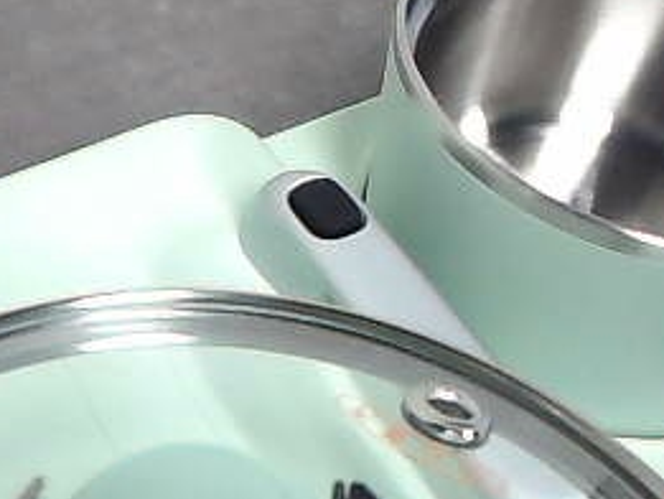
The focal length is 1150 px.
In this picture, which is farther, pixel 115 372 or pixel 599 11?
pixel 599 11

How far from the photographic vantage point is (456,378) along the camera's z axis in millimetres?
178

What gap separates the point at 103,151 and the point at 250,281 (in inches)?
2.81

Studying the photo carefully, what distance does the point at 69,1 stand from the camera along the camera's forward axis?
1.795ft

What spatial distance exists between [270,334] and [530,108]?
0.914ft

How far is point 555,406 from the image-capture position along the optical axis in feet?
0.569

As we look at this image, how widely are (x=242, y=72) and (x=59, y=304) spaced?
1.203 ft

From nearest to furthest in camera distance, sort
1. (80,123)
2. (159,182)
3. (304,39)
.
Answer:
(159,182) < (80,123) < (304,39)

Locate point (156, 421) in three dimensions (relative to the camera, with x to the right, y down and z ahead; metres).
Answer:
(-0.027, 0.027, 0.180)

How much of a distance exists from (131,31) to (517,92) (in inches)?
7.83

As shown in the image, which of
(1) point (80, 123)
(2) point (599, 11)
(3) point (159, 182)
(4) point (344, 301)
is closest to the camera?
(4) point (344, 301)

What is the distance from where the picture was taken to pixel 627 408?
13.82 inches

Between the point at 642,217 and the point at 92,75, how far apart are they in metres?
0.244

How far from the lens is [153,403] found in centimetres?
18.0

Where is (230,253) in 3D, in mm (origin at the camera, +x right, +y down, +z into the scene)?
(-31, 1, 346)

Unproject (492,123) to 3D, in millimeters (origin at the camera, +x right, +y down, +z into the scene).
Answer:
(58, -46, 433)

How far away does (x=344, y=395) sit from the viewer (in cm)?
18.4

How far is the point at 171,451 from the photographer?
11.2 cm

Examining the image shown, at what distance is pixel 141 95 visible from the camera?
51.2cm

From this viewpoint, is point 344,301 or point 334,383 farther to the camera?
point 344,301

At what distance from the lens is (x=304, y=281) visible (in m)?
0.318

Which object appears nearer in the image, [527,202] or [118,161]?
[527,202]

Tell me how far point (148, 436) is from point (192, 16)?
0.398 meters
